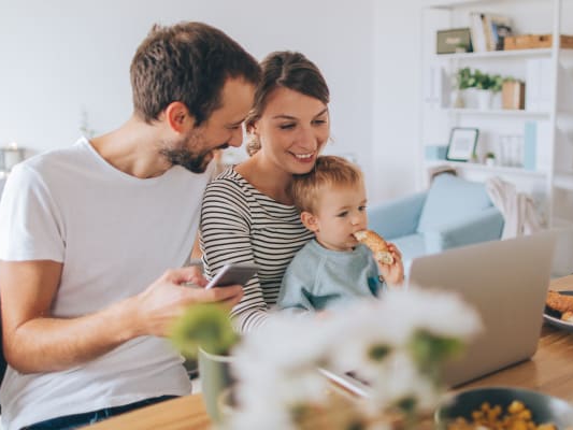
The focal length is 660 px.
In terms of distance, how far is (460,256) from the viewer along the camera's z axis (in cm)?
87

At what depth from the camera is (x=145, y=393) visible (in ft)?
4.51

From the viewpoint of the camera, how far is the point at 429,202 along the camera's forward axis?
4620mm

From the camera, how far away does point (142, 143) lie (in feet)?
4.66

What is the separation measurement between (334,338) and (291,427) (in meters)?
0.06

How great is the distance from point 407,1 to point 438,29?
1.55 feet

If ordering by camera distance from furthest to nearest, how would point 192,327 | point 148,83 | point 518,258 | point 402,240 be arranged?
point 402,240, point 148,83, point 518,258, point 192,327

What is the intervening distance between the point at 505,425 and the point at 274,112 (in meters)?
0.87

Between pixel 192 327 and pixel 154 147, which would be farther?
pixel 154 147

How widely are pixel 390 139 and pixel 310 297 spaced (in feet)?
15.4

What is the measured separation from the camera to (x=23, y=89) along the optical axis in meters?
4.53

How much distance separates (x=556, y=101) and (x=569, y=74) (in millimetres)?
305

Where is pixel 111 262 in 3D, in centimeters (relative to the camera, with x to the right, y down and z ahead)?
(-37, 10, 140)

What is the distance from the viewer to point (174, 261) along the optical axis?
1484mm

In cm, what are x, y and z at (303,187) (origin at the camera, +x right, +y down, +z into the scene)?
(4, -6, 147)

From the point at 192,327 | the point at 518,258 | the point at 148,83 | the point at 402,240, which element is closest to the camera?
the point at 192,327

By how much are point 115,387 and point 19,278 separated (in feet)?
0.95

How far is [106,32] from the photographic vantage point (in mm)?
4810

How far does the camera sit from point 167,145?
141cm

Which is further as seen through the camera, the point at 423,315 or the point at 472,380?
the point at 472,380

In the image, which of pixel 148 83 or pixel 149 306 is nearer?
pixel 149 306

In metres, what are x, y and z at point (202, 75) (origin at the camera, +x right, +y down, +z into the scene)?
(-0.17, -0.28, 1.35)

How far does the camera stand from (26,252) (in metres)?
1.27
